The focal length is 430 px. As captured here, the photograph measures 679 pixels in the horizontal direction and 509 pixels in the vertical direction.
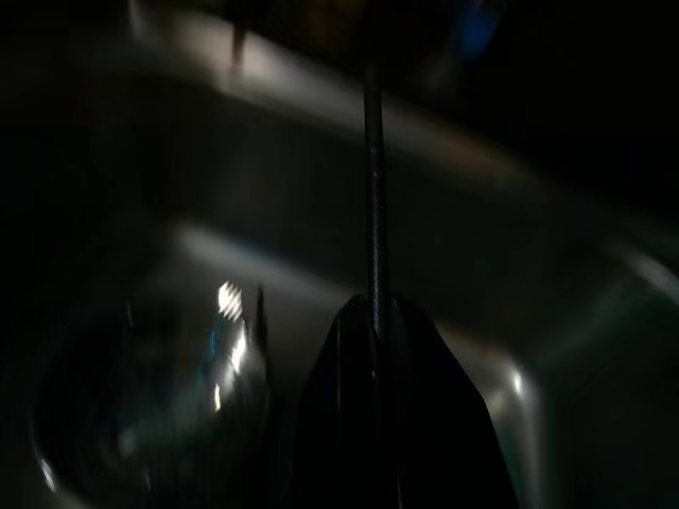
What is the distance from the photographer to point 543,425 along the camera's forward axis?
1.169ft

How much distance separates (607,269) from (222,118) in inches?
12.11

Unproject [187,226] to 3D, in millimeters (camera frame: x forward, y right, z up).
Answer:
(407, -145, 22)

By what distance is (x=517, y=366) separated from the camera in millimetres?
397

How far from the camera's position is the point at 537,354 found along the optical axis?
0.38 meters

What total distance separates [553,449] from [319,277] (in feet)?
0.78

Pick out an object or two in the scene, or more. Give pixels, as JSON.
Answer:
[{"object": "thin dark rod", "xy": [371, 191]}]

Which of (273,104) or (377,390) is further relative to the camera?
(273,104)

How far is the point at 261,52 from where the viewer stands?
0.978 ft

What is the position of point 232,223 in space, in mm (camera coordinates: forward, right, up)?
(390, -97, 24)

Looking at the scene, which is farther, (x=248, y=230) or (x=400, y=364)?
(x=248, y=230)

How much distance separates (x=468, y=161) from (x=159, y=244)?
28.4cm

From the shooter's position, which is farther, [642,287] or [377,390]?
[642,287]

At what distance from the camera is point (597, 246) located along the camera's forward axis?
306 mm

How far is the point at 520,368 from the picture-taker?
15.55 inches

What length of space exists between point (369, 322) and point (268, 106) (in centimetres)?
25.6

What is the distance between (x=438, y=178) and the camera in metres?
0.31

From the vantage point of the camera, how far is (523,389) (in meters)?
0.38
